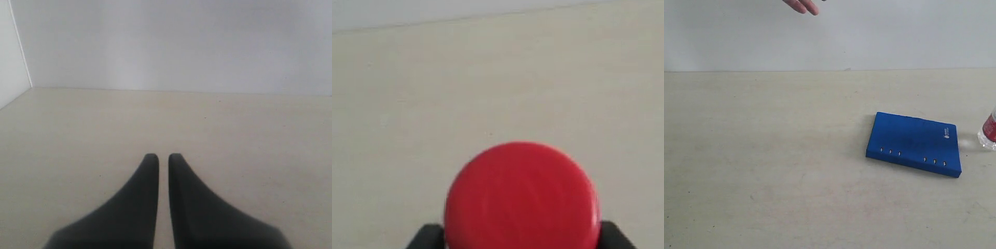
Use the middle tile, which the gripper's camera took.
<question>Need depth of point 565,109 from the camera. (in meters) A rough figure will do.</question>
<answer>About 0.44m.</answer>
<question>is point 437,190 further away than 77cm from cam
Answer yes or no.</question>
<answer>No.</answer>
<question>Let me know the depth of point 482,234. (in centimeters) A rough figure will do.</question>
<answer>About 10cm.</answer>
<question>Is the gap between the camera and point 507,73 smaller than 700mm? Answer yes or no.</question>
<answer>Yes.</answer>
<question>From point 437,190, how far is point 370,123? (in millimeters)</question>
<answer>About 89mm.</answer>
